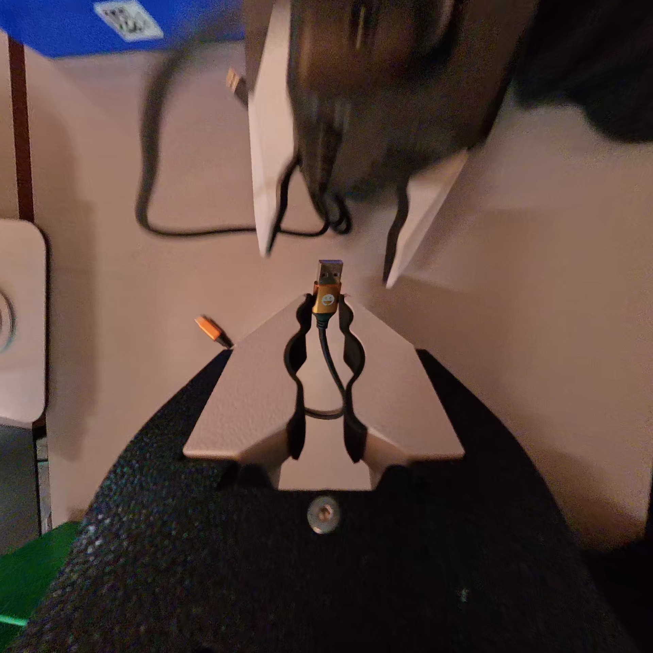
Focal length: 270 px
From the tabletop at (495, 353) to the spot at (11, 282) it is 50.0 centimetres.
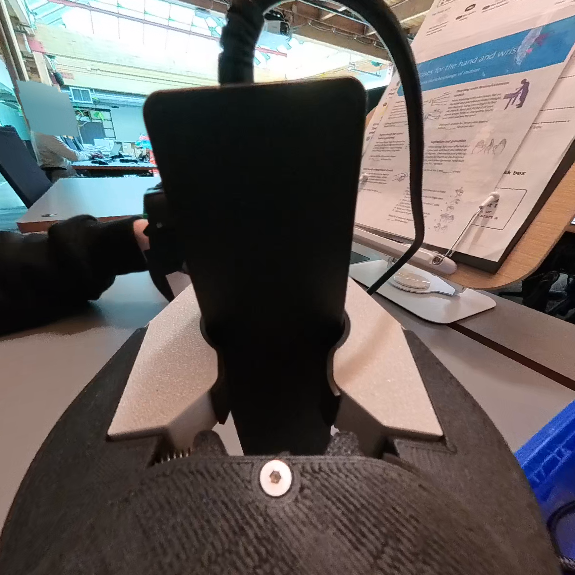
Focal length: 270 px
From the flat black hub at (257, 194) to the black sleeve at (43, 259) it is 37.3 centimetres.
